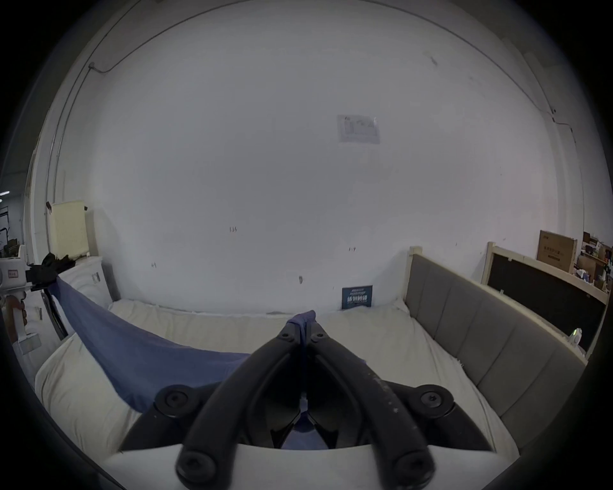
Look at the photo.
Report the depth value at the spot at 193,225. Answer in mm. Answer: 870mm.
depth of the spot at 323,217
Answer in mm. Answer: 883mm.
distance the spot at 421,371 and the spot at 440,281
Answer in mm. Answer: 360mm.
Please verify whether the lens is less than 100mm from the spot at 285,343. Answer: Yes.
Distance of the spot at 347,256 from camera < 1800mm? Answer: Yes.
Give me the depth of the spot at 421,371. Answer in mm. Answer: 430mm.
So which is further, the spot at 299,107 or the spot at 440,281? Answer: The spot at 299,107.
